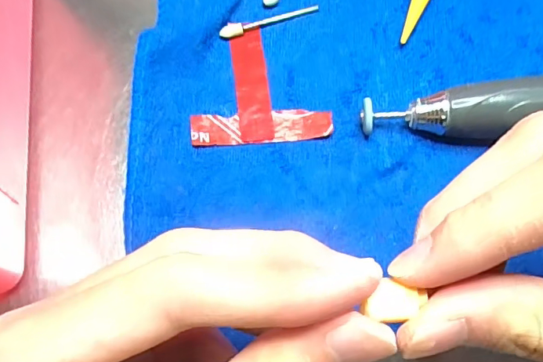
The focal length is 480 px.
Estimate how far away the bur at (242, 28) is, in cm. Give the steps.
Endpoints: (219, 36), (317, 5)
Physical size ≈ 4.6 cm
Size in the image = √((317 − 219)² + (36 − 5)²) = 103 px
Depth = focal length × physical size / size in the image = 480 × 4.6 / 103 = 21.4 cm
